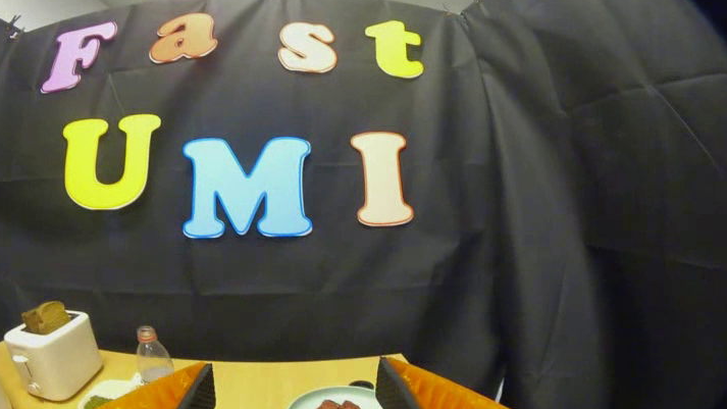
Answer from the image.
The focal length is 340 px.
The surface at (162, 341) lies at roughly 28.4 in from the camera.
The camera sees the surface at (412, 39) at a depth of 41.1 in.
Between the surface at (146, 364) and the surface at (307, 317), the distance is 19.6 in.
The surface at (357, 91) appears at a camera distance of 37.8 in.
